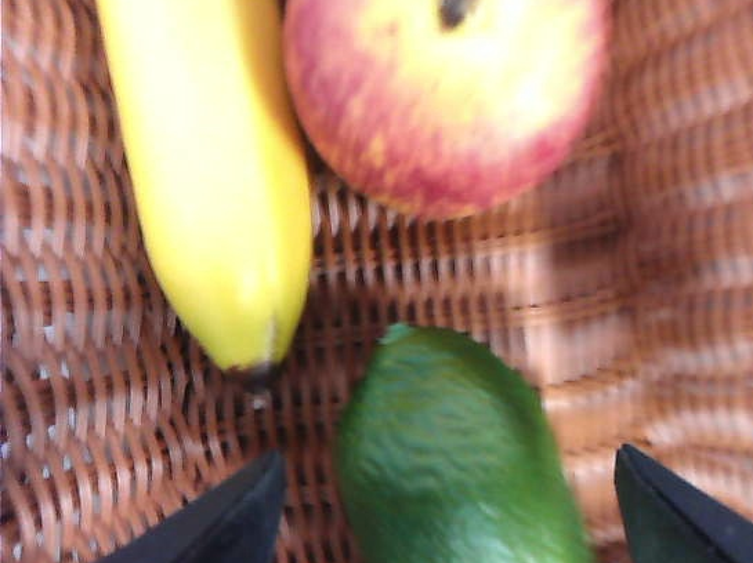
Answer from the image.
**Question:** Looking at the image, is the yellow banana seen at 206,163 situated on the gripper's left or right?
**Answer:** Left.

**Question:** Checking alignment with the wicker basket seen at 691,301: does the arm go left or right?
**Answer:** From what I can see, right.

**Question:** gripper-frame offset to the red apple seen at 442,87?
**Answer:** The hand-frame displacement from the fingertips to the red apple seen at 442,87 is 0.1 inches to the left, 2.7 inches up and 0.8 inches forward.

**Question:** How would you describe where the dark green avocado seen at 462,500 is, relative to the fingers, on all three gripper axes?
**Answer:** It's 0.0 inches to the right, 0.4 inches down and 0.1 inches forward.

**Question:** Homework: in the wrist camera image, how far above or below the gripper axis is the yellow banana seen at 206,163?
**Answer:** It's 2.1 inches up.

